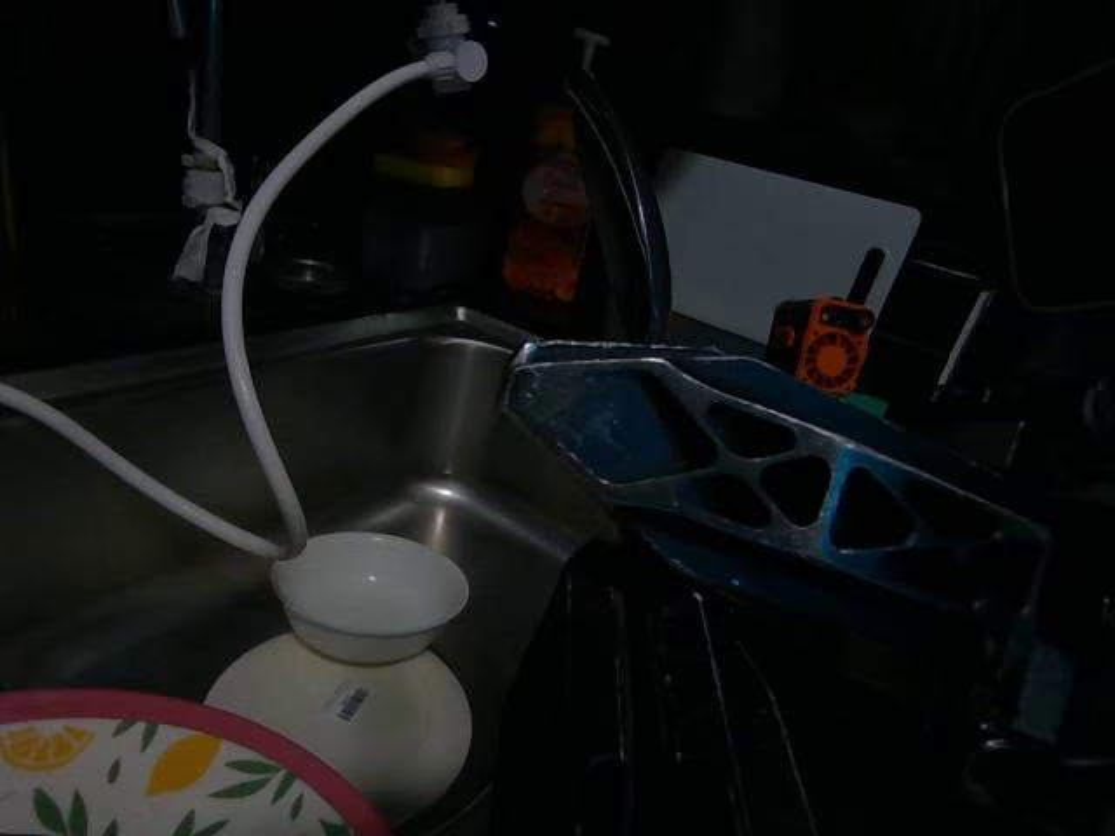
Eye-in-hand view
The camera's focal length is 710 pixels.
- Tell me if the white bowl would slide into a 9.9cm opening without touching the sides.
- no
- Please estimate how far the white bowl lies from the white plate. Report lengths in cm.
- Roughly 8.6cm in a straight line.
- Looking at this photo, what's the depth of the white bowl? Report lengths in cm.
- The depth is 52.5cm.
- Depth to the white plate, please. Report lengths in cm.
- Estimated at 46.2cm.
